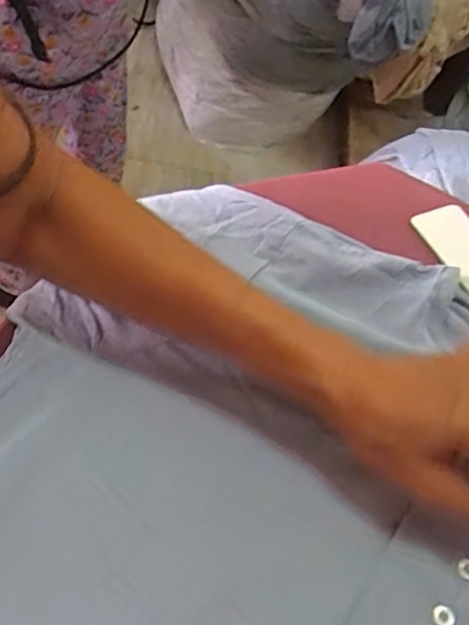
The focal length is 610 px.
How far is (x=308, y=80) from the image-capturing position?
1.428 metres

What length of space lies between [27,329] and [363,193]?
289 millimetres

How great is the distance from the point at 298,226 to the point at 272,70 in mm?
1066

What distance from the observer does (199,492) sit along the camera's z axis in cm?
36.3

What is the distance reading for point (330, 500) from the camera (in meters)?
0.370

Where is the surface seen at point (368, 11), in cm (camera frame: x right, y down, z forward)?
(24.3, -54.9, 109.7)

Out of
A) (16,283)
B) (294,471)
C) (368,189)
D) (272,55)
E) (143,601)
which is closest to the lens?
(143,601)

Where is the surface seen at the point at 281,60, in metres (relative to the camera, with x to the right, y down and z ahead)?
(0.105, -0.569, 1.349)

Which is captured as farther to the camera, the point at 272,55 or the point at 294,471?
the point at 272,55

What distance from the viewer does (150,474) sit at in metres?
0.362

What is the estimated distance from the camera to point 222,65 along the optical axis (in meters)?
1.431

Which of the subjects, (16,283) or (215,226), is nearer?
(215,226)

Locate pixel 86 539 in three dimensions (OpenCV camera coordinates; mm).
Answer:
(-83, 125, 341)

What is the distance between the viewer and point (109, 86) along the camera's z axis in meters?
0.933

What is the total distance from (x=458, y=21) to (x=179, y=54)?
25.35 inches

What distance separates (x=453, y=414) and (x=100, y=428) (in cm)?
19.6

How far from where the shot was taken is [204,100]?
4.876ft

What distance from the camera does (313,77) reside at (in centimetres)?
142.5

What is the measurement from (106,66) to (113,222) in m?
0.649

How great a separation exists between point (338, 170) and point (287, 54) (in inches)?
36.84

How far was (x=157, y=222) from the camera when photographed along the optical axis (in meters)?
0.360

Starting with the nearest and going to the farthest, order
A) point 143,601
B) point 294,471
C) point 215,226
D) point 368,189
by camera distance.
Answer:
point 143,601, point 294,471, point 215,226, point 368,189
